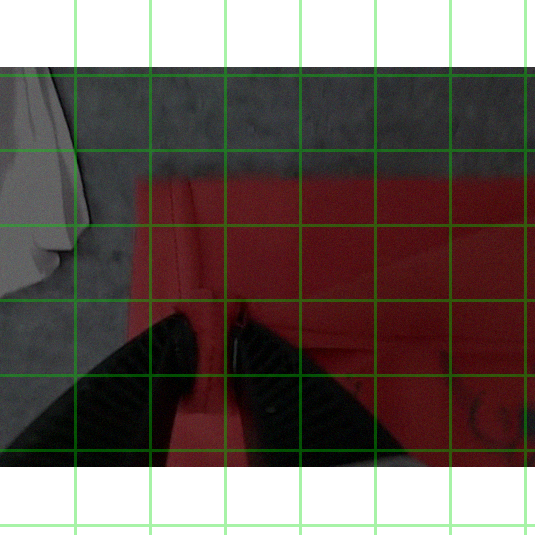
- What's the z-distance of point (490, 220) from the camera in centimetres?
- about 19 centimeters
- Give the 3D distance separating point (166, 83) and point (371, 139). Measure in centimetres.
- about 7 centimeters
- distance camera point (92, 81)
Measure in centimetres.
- about 17 centimeters
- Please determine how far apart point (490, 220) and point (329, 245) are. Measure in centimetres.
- about 6 centimeters
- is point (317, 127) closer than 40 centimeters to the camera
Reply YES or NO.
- YES
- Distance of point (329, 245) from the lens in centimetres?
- about 19 centimeters
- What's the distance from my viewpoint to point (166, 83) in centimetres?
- about 18 centimeters
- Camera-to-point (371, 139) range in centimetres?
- about 19 centimeters
